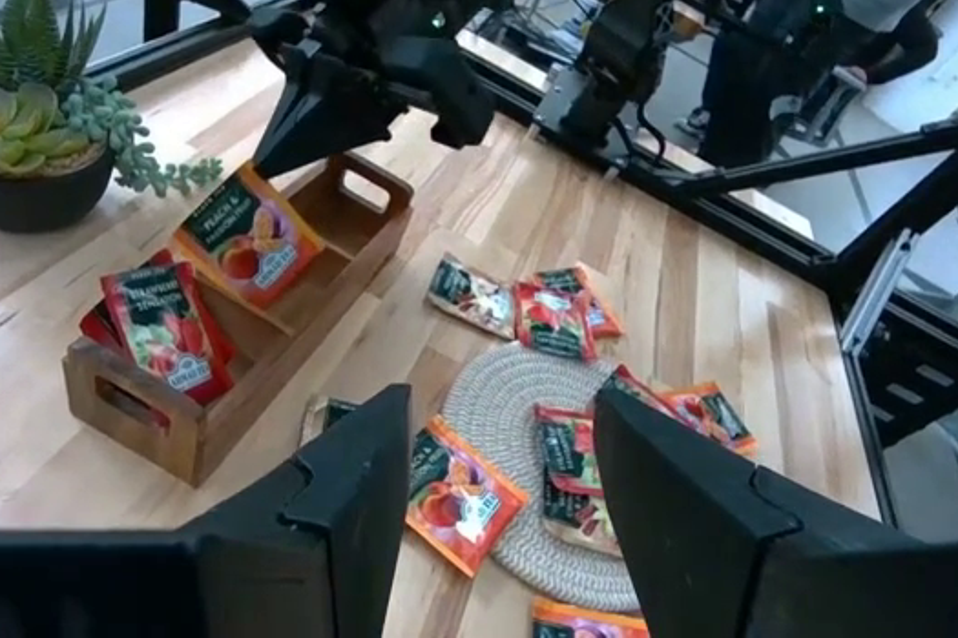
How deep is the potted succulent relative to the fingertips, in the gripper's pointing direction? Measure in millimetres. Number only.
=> 232
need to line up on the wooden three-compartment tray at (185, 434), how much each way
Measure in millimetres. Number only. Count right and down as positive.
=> (-140, 91)
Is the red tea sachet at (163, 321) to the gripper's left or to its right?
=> left
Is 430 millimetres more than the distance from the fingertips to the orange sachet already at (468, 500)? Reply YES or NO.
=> YES
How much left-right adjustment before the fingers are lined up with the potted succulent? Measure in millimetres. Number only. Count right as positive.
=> -248
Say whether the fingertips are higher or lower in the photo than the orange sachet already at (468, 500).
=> higher
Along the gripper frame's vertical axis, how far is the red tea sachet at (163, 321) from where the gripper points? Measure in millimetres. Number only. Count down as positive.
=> 50
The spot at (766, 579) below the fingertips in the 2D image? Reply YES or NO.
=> YES
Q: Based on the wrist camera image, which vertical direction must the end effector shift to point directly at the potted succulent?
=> up
